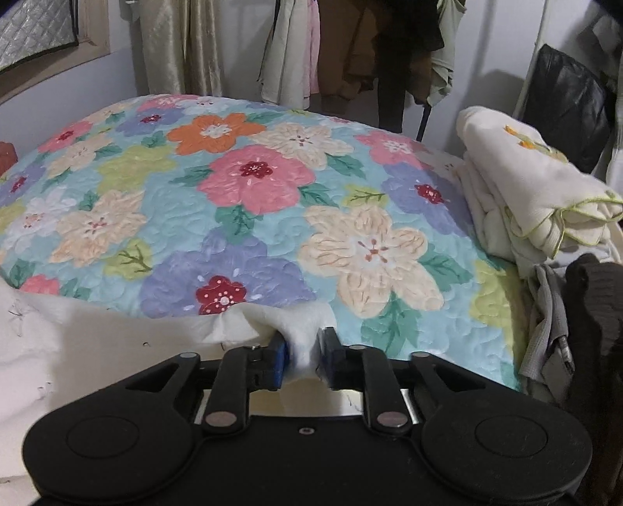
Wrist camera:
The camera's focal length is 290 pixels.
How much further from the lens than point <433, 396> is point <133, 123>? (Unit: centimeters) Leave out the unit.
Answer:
44.0
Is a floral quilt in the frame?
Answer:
Yes
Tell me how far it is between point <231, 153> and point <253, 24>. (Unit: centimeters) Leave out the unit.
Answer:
99.3
